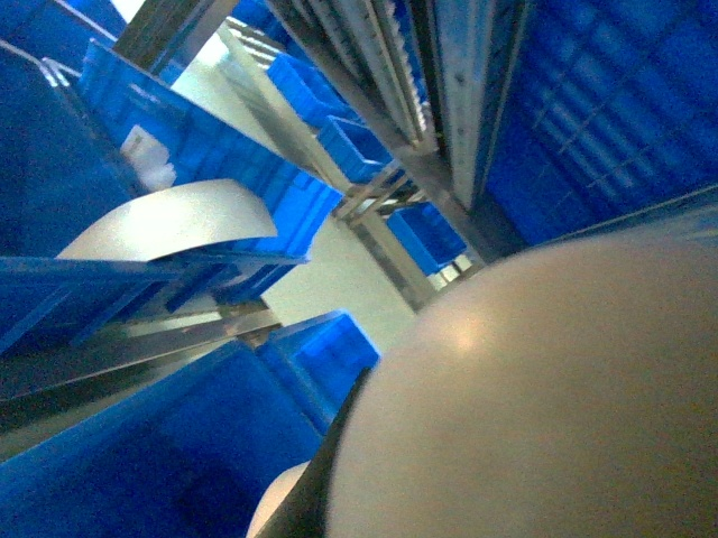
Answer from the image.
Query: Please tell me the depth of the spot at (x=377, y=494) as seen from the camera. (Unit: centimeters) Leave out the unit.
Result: 6.7
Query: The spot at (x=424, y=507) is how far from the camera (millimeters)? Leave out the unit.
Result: 60
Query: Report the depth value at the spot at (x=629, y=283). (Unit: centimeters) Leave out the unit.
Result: 6.3
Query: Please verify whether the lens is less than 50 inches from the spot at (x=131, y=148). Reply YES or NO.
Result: YES
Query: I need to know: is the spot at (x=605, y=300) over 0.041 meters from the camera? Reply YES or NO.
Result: YES
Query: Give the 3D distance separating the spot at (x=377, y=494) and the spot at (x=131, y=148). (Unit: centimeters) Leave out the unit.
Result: 71.5
